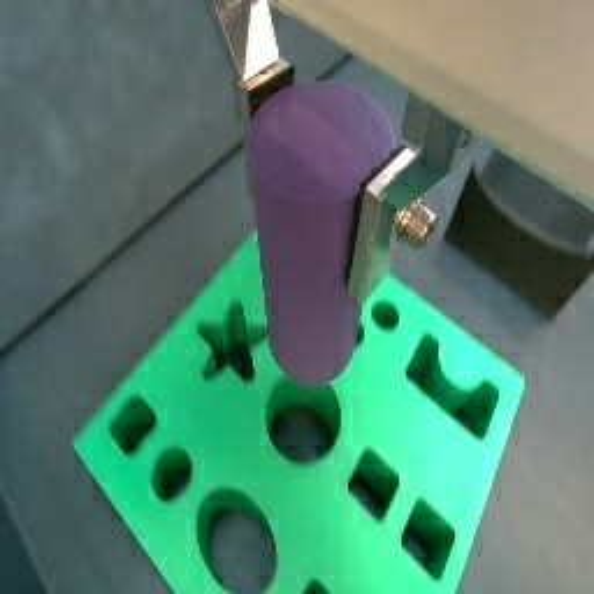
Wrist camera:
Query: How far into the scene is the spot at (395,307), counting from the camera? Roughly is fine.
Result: The camera is 29 cm from the spot at (395,307).
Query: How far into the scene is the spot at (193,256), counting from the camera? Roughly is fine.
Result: The camera is 37 cm from the spot at (193,256).
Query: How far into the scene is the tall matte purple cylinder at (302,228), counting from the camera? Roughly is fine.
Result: The camera is 12 cm from the tall matte purple cylinder at (302,228).
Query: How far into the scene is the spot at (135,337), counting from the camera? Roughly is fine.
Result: The camera is 33 cm from the spot at (135,337).
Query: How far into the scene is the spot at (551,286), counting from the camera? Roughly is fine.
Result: The camera is 33 cm from the spot at (551,286).
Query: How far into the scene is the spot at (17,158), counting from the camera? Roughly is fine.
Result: The camera is 31 cm from the spot at (17,158).
